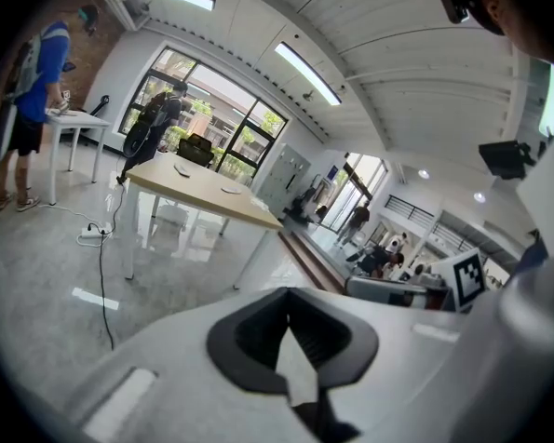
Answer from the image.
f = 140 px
nearer of the spot at pixel x=263, y=185 and the spot at pixel x=161, y=219: spot at pixel x=161, y=219
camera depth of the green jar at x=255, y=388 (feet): no green jar in view
table (x, y): x=201, y=189
